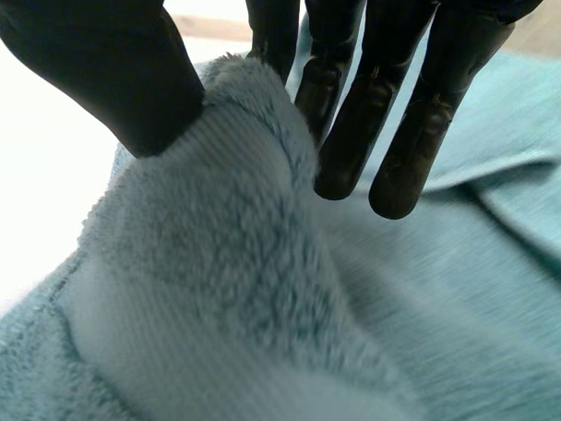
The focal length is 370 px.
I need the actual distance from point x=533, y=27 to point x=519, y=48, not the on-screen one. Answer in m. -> I'd say 0.035 meters.
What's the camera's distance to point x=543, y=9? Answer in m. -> I'd estimate 0.601 meters.
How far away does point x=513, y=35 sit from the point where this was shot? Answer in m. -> 0.641 meters from the camera.
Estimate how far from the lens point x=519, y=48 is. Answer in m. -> 0.635 meters.
